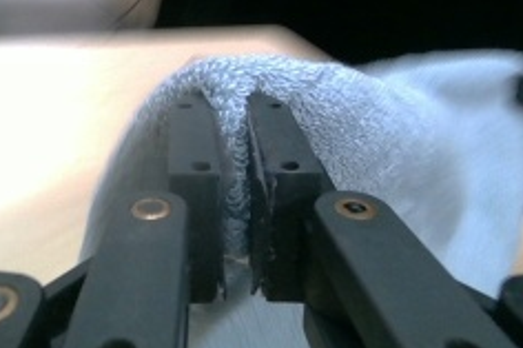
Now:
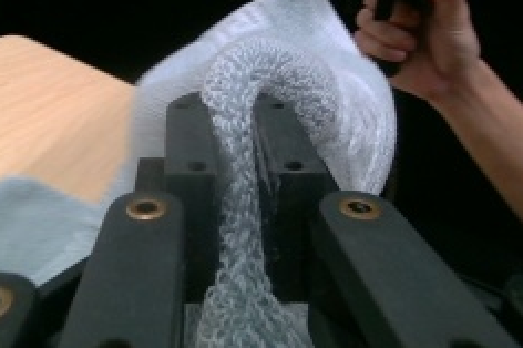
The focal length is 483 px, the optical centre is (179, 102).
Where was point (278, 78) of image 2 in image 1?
moved
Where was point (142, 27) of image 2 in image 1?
[377, 51]
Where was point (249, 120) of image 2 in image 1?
moved
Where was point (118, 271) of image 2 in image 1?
on the gripper
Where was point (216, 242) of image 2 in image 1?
on the gripper
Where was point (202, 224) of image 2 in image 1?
on the gripper
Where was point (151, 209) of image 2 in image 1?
on the gripper
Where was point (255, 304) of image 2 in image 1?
moved
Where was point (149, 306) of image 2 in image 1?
on the gripper
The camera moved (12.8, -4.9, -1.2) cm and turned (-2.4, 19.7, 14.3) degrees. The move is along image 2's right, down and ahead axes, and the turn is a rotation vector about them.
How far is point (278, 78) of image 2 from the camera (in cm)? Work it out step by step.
In image 1: it moved, so can't triangulate
Depth: about 14.6 cm
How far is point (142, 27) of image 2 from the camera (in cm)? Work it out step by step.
In image 1: (377, 51)
Lens distortion: small
Without the rotation = (377, 51) rotated by (2.4, -19.7, -14.3) degrees = (184, 10)
Shift in x = 184 - 142 = 42 px
Pixels from centre = 184 - 179 = 5 px
Depth = (focal length * move right - pixels from centre * move ahead) / shift = (483 * 12.8 - 5 * (-1.2)) / 42 = (6182.4 - (-6)) / 42 = 6188.4 / 42 = 147.3 cm
